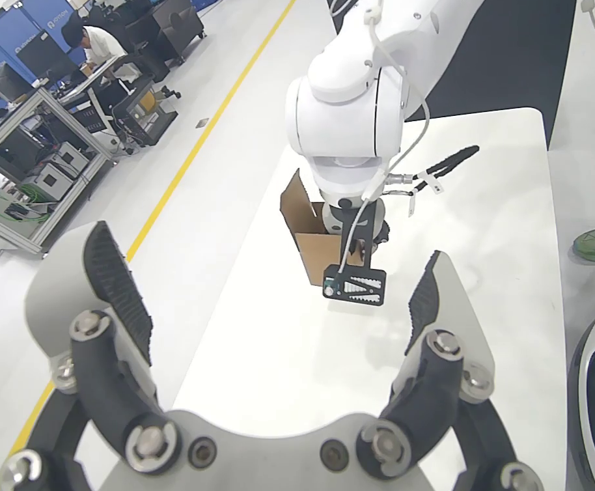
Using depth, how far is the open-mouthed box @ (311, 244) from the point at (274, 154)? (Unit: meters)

I get 1.715 meters.

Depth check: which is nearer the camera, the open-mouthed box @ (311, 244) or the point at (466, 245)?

Pretty sure it's the open-mouthed box @ (311, 244).

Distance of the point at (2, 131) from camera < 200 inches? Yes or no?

yes

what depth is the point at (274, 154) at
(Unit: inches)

About 80.2 inches from the camera.

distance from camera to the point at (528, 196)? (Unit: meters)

0.555 meters from the camera.

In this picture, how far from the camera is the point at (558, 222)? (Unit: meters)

1.177 meters or so.

